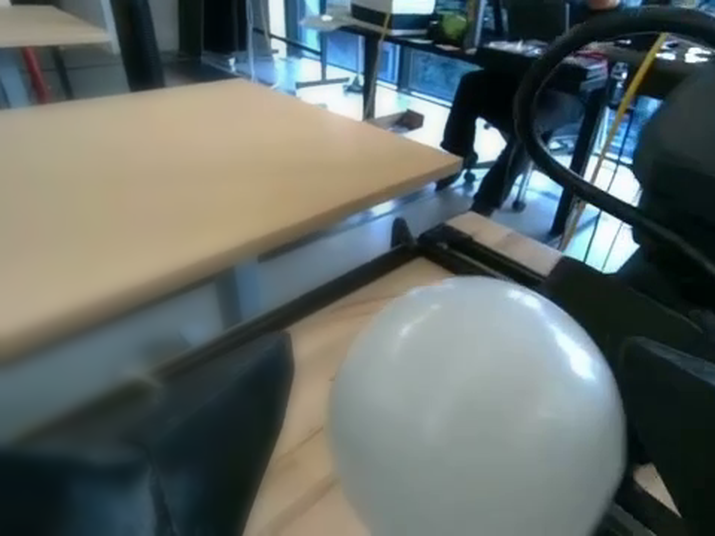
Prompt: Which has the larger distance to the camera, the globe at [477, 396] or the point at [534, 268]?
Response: The point at [534, 268].

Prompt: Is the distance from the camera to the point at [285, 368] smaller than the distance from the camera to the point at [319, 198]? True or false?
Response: True.

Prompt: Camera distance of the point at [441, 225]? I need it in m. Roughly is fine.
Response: 0.79 m.

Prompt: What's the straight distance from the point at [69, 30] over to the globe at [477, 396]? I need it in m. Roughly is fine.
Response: 2.35 m.

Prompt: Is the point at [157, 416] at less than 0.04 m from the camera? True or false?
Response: False.

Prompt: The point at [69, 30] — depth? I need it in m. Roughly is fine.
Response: 1.94 m.

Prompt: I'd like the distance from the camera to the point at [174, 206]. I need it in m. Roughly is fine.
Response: 0.68 m.

